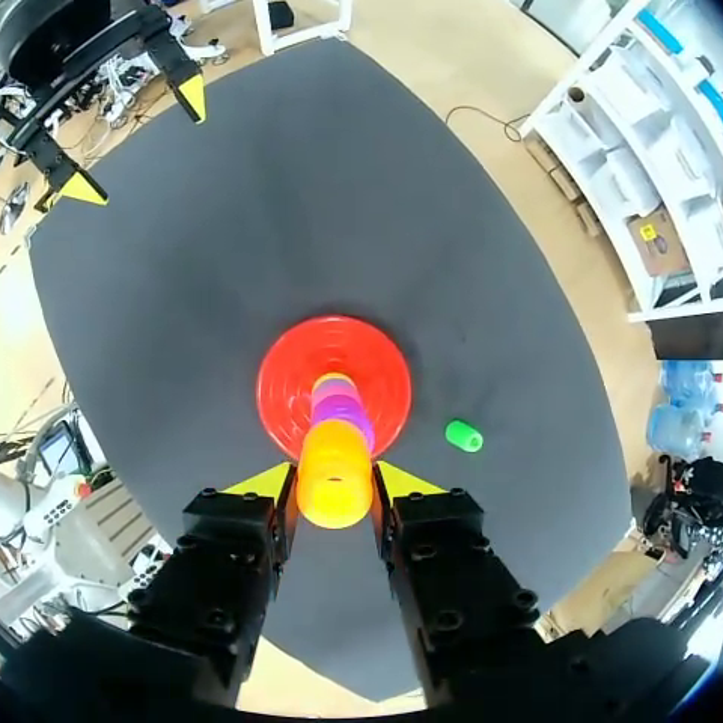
Prompt: Could you estimate how far the yellow plastic cylinder at pixel (335, 473) is from the camera in m? Roughly is fine.
Response: 0.11 metres

Prompt: 0.04 metres of clearance, enough for the yellow plastic cylinder at pixel (335, 473)?
Response: yes

